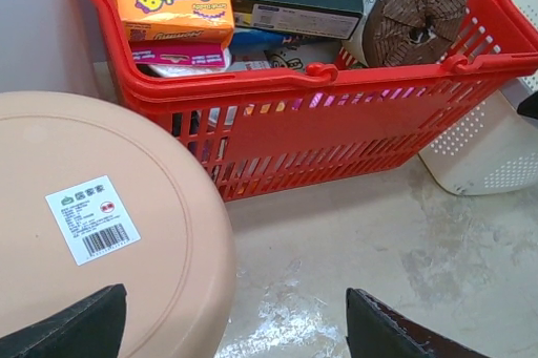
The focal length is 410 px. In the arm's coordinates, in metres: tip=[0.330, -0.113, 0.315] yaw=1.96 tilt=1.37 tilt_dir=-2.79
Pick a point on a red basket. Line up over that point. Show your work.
Red basket: at (267, 131)
Spot straight below the gripper: (210, 339)
Offset right in the image ~ 0.052 m
Offset up in the image ~ 0.216 m
Image right, in the arm's axes = (cos(yaw), sin(yaw)) = (cos(1.96), sin(1.96)) = (-0.379, 0.925)
Image up, in the arm's axes = (-sin(yaw), cos(yaw)) = (-0.925, -0.379)
Move = offset right * image right + offset up * image up = 0.052 * (-0.379, 0.925) + 0.216 * (-0.925, -0.379) = (-0.220, -0.034) m
New position = tip + move = (0.330, -0.113) + (-0.220, -0.034) = (0.110, -0.147) m
Length of the move = sqrt((-0.220)**2 + (-0.034)**2) = 0.223 m
Lined up to begin with (within 0.02 m)? 0.223 >= 0.02, so no
